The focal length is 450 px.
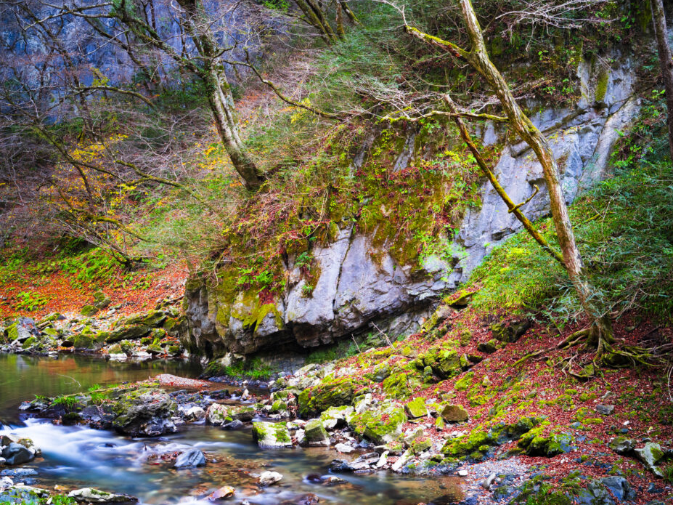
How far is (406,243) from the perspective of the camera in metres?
9.38

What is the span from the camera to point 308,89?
11.9m

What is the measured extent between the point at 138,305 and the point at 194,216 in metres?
6.72

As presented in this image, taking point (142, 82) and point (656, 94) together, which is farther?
point (142, 82)

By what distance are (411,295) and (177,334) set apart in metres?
9.10

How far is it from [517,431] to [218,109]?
10276mm

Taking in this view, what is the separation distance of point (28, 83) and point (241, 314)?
19.9m

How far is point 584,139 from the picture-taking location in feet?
28.3

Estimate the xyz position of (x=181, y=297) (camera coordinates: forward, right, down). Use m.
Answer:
(16.40, -5.49, 1.60)

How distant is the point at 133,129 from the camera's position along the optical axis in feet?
65.4

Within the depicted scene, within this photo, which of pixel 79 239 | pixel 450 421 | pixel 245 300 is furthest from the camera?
pixel 79 239

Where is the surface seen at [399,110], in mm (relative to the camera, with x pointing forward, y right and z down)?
(6848, 962, -2137)

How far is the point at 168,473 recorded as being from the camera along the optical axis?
5943 millimetres

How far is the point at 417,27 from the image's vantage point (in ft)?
32.9

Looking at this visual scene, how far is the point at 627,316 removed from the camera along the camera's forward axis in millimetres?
5525

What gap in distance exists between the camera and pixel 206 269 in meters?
12.1

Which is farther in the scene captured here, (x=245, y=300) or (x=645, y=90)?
(x=245, y=300)

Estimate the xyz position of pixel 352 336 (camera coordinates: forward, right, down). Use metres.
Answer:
(9.66, 0.35, 1.80)

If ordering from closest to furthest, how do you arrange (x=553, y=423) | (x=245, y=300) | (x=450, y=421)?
(x=553, y=423)
(x=450, y=421)
(x=245, y=300)

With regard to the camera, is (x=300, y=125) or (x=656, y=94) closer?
(x=656, y=94)

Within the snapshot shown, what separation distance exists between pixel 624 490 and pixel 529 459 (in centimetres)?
107

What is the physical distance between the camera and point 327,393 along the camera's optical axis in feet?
25.0

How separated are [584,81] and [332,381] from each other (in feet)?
25.2
